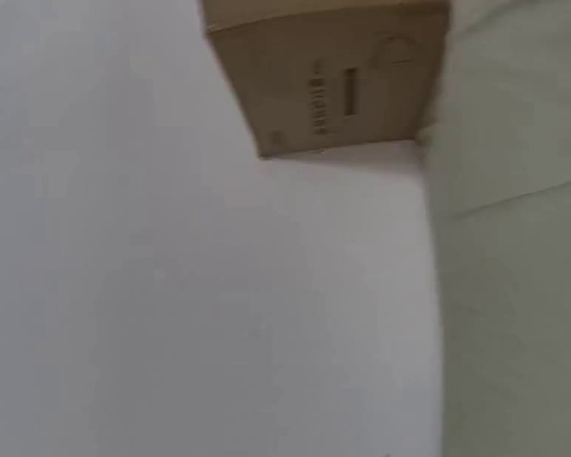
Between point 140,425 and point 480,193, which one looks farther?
point 140,425

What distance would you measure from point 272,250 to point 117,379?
662 millimetres

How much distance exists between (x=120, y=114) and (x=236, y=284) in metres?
0.78

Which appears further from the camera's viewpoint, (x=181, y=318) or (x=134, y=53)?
(x=134, y=53)

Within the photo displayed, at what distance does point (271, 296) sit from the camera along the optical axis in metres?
1.25

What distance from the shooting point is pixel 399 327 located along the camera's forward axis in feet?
3.89

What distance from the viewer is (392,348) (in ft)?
3.86

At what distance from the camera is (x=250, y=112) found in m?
1.12

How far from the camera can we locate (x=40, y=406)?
4.085ft

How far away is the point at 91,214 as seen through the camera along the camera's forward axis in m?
1.39

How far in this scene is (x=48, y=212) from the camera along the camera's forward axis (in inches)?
55.92

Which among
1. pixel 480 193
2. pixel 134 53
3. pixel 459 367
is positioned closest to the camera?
pixel 480 193

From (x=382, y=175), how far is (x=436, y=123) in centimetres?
31.8

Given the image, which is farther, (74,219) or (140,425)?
(74,219)

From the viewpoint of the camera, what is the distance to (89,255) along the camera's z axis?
53.46 inches

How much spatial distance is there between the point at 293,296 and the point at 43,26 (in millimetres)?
1669

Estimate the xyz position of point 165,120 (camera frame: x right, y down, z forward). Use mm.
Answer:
(-398, -389, 1437)

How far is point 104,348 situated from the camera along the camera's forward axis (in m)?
1.27

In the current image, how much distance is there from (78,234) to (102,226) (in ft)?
0.34

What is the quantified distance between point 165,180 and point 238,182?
0.25 meters

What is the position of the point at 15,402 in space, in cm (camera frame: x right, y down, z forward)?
(-100.0, 64.8, 125.9)

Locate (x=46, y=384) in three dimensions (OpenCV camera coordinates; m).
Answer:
(-0.842, 0.554, 1.263)

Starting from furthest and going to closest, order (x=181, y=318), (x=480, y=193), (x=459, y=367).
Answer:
1. (x=181, y=318)
2. (x=459, y=367)
3. (x=480, y=193)
